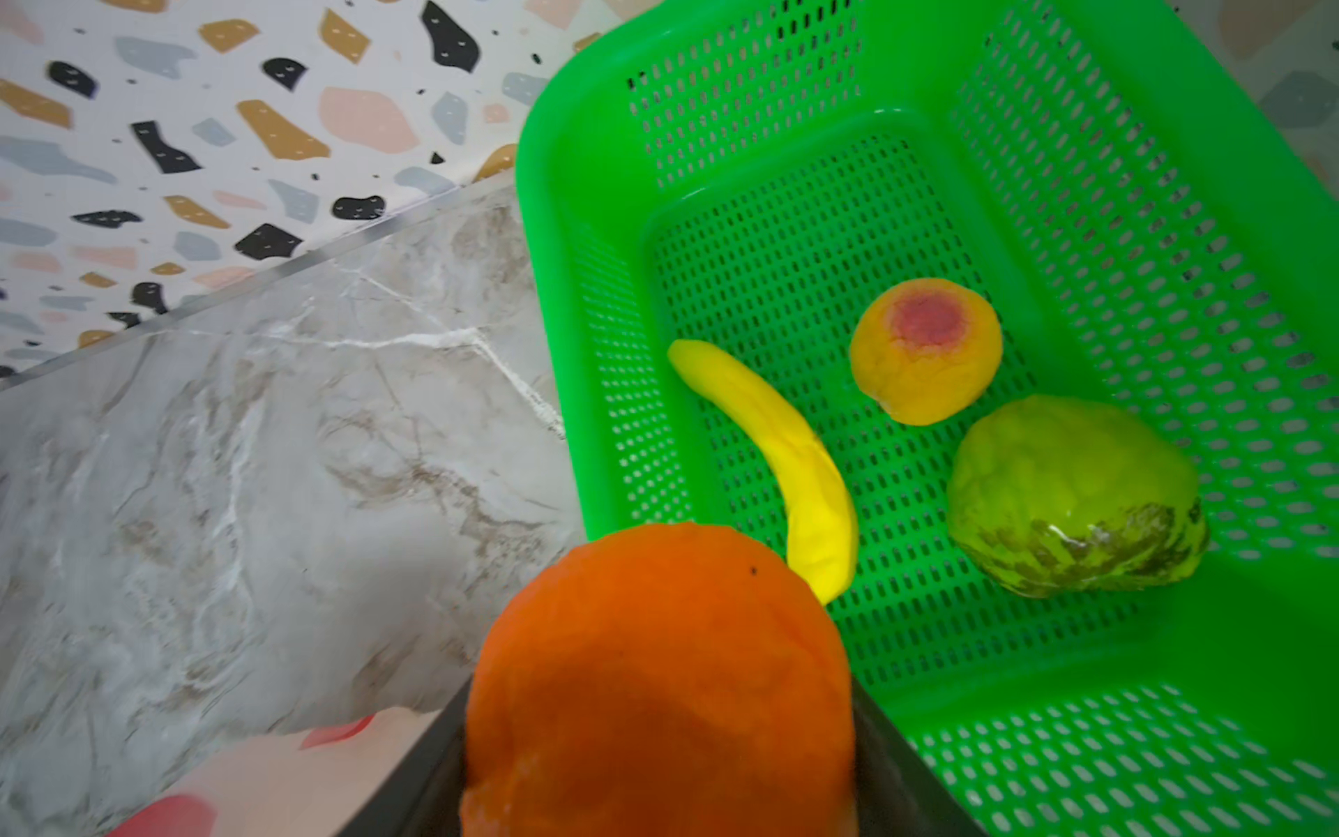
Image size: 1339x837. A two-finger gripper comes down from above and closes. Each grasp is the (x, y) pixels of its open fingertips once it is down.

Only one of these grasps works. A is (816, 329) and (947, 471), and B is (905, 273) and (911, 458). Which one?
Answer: B

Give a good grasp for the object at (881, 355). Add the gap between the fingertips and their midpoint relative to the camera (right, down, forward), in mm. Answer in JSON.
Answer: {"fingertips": [[841, 317], [1006, 407]], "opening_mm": 82, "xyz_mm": [125, -25, 226]}

